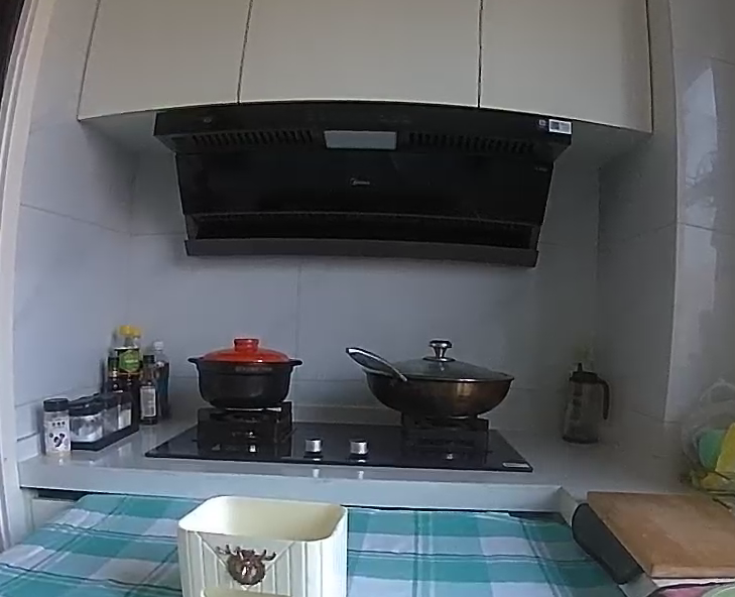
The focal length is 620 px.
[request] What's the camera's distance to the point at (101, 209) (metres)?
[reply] 1.451 m.
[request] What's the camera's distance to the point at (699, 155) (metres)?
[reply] 1.119 m.
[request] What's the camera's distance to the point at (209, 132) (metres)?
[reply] 1.291 m.
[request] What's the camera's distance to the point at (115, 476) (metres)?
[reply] 1.043 m.
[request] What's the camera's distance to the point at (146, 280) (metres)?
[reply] 1.641 m.
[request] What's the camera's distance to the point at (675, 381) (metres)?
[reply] 1.092 m.
